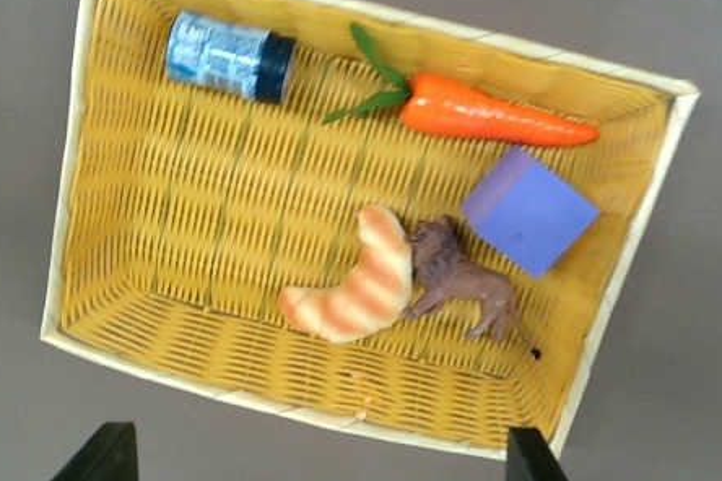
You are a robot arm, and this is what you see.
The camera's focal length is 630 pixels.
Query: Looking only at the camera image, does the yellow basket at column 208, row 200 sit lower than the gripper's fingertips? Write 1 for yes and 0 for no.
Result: 0
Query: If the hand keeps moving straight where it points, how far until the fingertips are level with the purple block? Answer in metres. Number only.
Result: 0.255
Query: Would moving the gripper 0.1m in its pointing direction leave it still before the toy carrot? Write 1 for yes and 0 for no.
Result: 1
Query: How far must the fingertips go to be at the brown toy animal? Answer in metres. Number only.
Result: 0.303
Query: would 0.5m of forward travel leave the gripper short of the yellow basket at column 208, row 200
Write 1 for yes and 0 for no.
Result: 0
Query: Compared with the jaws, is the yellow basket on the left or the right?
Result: left
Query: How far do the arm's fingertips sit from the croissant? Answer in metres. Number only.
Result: 0.296
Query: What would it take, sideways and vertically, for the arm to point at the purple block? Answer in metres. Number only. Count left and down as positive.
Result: [-0.114, -0.033]
